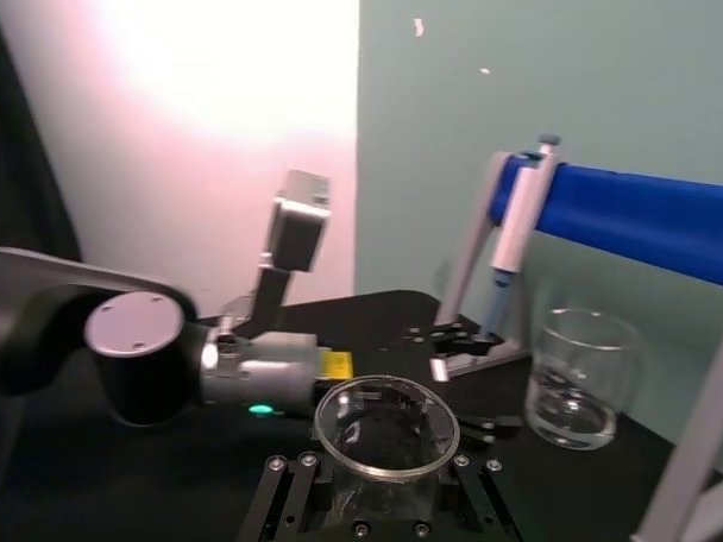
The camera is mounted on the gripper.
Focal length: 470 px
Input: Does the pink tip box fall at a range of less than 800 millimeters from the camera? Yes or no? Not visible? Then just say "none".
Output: none
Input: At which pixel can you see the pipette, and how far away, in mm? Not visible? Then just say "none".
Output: <510, 245>, 463 millimeters
